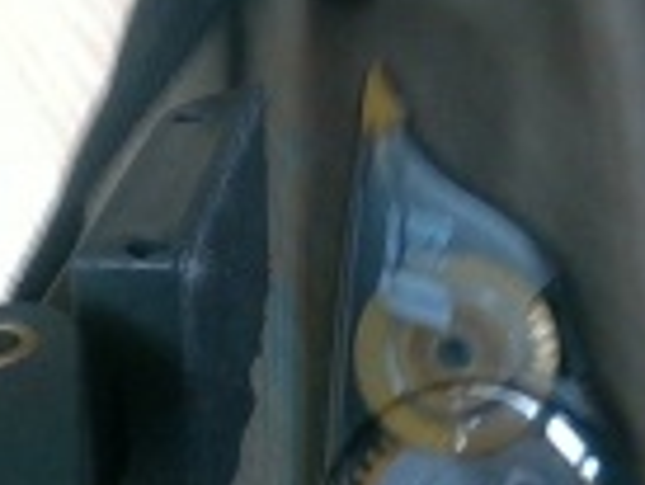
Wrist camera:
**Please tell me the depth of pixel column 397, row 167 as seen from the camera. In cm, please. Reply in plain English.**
I'd estimate 17.3 centimetres.

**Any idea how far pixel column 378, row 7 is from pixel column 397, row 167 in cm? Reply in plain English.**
Roughly 3.3 centimetres in a straight line.

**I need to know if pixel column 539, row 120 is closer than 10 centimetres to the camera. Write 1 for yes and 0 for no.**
0

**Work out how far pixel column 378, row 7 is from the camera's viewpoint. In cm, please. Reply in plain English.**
18.5 centimetres, roughly.

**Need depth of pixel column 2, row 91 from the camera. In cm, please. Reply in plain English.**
Around 19.1 centimetres.

